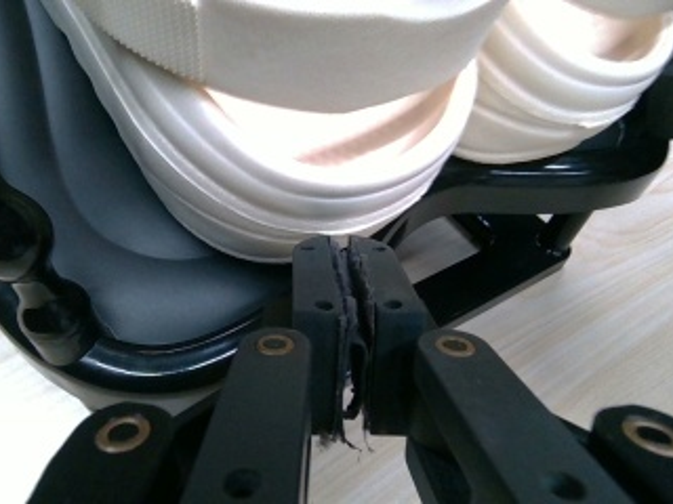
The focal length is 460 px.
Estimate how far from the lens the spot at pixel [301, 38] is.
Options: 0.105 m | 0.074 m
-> 0.074 m
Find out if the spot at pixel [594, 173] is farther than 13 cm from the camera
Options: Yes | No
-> Yes
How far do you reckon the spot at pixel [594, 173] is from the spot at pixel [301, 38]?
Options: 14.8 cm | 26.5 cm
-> 14.8 cm
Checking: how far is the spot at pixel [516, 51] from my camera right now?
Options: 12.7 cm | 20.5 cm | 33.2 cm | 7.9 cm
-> 12.7 cm
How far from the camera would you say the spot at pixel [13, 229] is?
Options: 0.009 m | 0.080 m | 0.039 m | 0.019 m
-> 0.080 m
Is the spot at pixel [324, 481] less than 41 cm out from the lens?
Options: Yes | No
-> Yes
